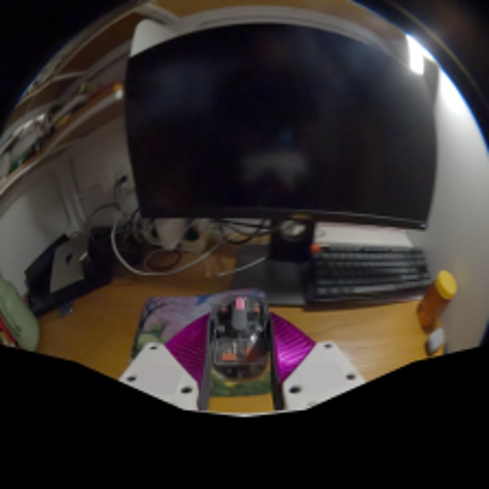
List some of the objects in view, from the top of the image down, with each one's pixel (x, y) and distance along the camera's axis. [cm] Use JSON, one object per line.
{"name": "small white object", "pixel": [201, 223], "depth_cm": 53.9}
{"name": "small white object", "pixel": [326, 232], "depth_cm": 46.7}
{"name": "small white object", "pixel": [171, 232], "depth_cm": 47.0}
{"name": "black keyboard", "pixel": [337, 273], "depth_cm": 34.5}

